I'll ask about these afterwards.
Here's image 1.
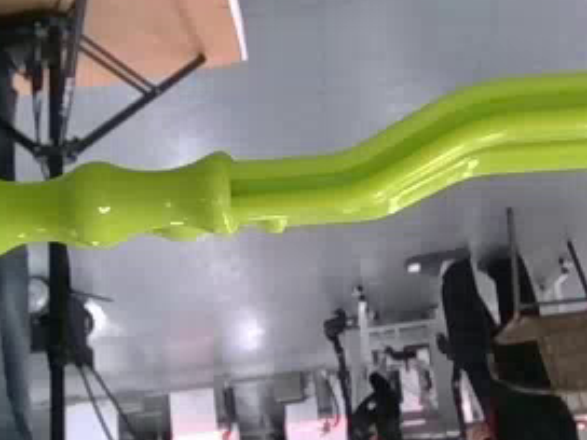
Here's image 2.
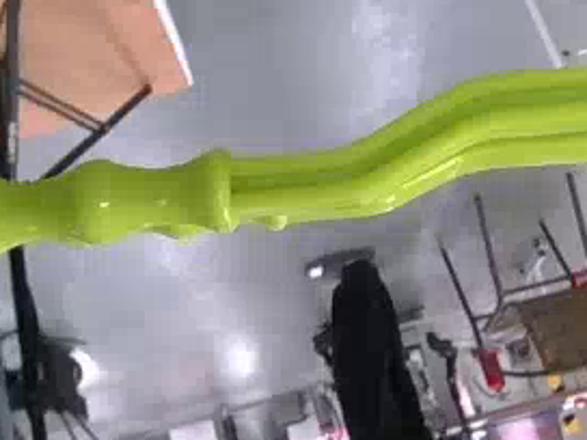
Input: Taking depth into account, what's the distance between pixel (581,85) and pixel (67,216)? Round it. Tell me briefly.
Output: About 10 cm apart.
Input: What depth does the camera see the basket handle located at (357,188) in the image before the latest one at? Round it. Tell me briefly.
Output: Looks like 15 cm.
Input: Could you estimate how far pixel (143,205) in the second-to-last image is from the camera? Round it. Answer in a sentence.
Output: The depth is 15 cm.
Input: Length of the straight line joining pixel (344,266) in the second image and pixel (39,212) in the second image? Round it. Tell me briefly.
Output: Roughly 360 cm in a straight line.
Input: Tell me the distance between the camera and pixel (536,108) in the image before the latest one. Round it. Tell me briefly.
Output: 16 cm from the camera.
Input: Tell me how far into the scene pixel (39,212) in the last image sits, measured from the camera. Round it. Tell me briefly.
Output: Looks like 14 cm.
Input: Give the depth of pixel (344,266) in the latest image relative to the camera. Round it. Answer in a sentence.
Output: I'd estimate 372 cm.
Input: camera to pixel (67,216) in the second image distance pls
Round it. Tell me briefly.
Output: 14 cm, roughly.
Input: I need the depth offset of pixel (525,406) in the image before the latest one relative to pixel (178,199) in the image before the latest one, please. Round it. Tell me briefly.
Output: Just about 350 cm.
